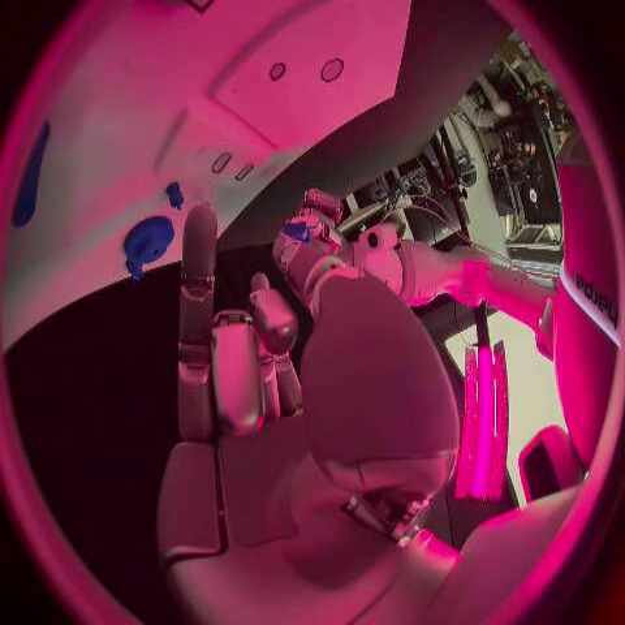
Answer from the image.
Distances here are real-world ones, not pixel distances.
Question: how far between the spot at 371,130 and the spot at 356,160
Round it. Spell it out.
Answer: Ten centimetres

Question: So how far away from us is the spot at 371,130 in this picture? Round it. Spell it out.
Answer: Twenty-two centimetres

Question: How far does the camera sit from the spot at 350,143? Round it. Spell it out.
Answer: Twenty-four centimetres

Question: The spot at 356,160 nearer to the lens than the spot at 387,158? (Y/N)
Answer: Y

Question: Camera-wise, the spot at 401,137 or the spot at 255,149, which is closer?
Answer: The spot at 255,149

